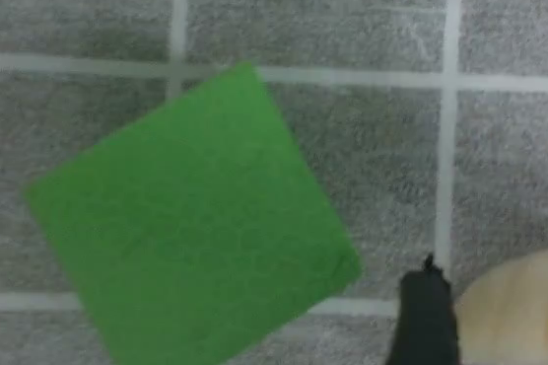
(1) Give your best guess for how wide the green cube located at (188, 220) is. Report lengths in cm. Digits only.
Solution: 3.5
